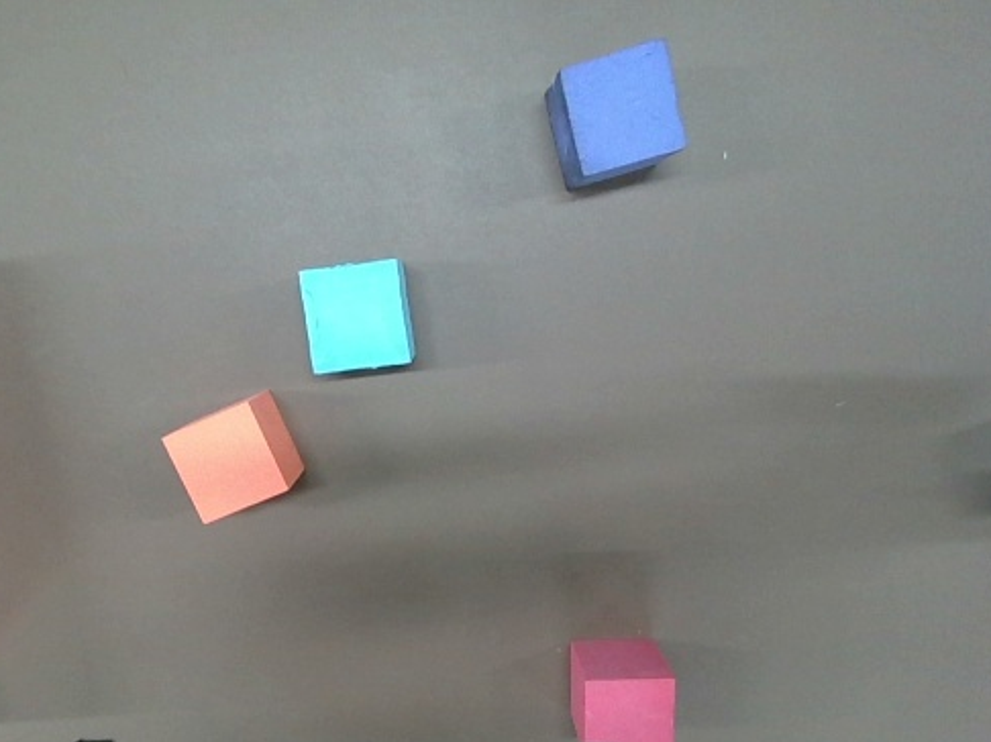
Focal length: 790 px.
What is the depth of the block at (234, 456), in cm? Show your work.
Real span ~ 5.9 cm
Edge pixels: (215, 412), (255, 502)
Span in the image = sqrt((255 - 215)**2 + (502 - 412)**2) = 98 px
Distance = focal length * real span / span in the image = 790 * 5.9 / 98 = 47.6 cm
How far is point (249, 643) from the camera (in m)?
0.575
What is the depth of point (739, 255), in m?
0.499
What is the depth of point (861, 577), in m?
0.547
